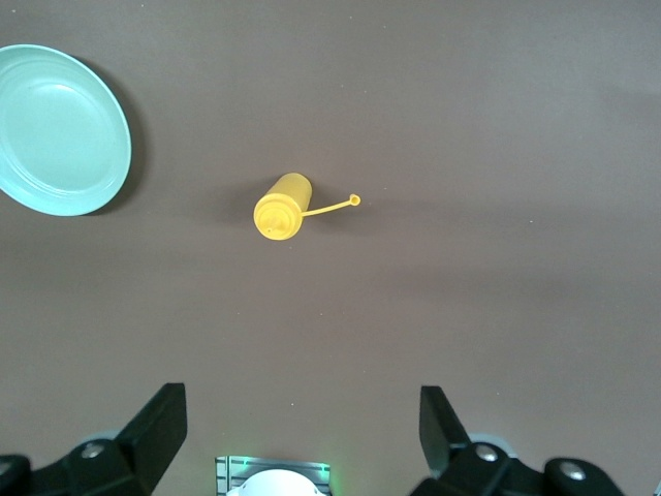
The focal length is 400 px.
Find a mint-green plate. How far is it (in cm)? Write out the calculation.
Position in the image: (65, 138)
Edge pixels: (65, 54), (65, 215)
Size in the image = 215 - 54 = 161 px
True size ~ 19.4 cm
Distance from the camera = focal length * true size / size in the image = 400 * 19.4 / 161 = 48.2 cm
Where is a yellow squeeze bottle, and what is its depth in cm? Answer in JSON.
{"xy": [281, 211], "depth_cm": 38.1}
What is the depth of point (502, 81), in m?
0.472
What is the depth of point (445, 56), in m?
0.464
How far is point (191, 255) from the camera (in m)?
0.556
